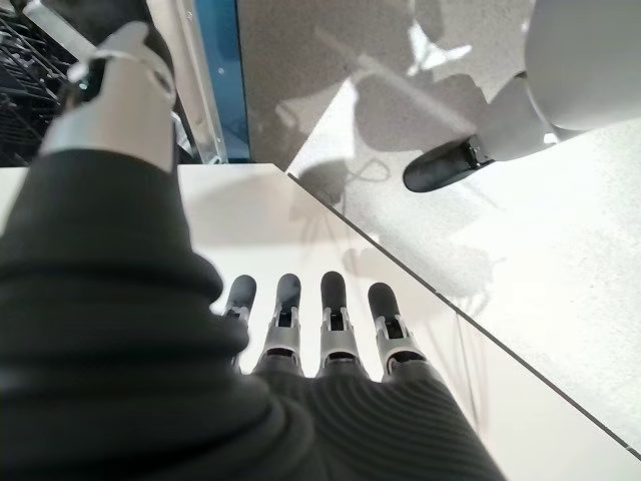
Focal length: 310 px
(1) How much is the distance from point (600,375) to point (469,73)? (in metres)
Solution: ~0.556 metres
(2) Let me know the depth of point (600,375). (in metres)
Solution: It's 0.547 metres away.
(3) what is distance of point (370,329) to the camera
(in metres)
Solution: Maybe 0.302 metres.
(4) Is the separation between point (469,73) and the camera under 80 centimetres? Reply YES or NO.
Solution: YES.
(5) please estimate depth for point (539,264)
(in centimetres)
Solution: 54.3 centimetres from the camera.
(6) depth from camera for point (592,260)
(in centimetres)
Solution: It's 51.7 centimetres away.
